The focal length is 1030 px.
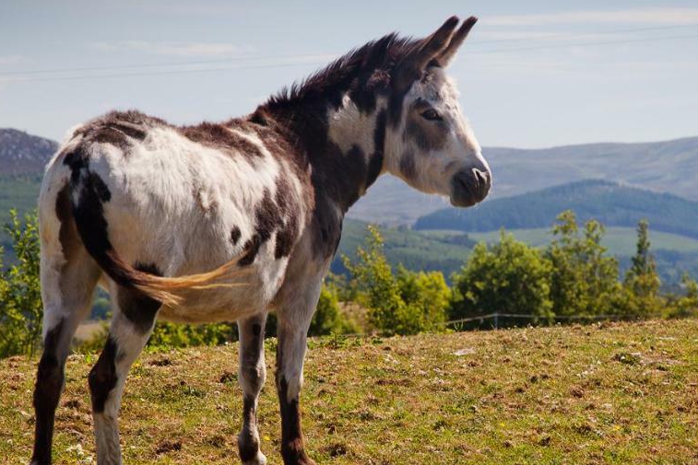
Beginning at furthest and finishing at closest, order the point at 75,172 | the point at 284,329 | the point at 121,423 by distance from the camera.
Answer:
the point at 121,423 → the point at 284,329 → the point at 75,172

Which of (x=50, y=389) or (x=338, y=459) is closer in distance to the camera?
(x=50, y=389)

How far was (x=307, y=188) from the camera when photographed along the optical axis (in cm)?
1082

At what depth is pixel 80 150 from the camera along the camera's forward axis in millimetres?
8590

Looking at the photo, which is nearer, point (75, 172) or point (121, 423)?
point (75, 172)

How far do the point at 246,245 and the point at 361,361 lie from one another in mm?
7985

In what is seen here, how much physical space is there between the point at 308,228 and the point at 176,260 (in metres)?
2.24

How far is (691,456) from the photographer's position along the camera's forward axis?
12.3 meters

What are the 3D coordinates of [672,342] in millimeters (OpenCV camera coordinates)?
(6072, 2074, 19024)

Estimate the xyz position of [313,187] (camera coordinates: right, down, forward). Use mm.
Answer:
(-376, -487, 11142)

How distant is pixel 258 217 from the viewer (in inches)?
383

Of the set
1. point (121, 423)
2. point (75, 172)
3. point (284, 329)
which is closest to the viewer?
point (75, 172)

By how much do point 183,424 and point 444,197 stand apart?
452 cm

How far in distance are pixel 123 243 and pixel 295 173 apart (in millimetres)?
2575

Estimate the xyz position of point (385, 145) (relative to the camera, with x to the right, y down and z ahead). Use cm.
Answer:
(43, -100, 1189)

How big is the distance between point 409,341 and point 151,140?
11656 millimetres

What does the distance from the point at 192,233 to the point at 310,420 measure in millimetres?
5416

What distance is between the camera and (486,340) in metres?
20.0

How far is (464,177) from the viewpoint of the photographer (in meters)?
11.5

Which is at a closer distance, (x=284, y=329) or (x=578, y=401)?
(x=284, y=329)

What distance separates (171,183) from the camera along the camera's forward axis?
347 inches

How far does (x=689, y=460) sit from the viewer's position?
12.1 metres

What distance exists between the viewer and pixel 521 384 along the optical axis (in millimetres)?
15780
